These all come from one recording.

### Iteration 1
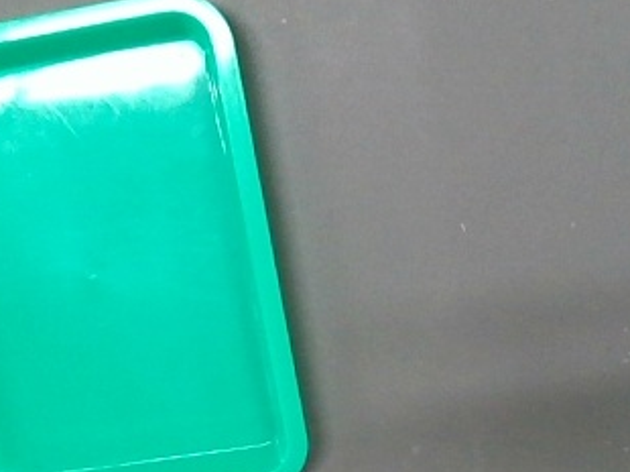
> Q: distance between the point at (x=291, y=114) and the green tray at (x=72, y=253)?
17.8 centimeters
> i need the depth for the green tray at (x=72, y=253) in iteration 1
54.6 centimeters
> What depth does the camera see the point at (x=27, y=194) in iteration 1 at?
54.3 centimeters

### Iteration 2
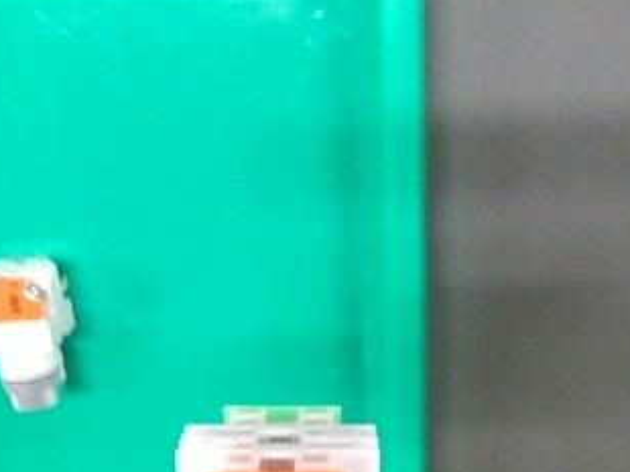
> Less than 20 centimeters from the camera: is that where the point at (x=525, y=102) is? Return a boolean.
false
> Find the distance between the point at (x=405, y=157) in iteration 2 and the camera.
30.5 centimeters
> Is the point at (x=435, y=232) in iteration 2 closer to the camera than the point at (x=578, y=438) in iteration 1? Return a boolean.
true
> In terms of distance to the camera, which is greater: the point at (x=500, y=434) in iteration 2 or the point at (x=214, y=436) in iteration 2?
the point at (x=500, y=434) in iteration 2
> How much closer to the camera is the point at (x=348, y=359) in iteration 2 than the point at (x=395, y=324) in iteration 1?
18.0 centimeters
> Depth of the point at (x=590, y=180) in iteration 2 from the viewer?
33.2 centimeters
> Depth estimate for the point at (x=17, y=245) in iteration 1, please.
54.8 centimeters
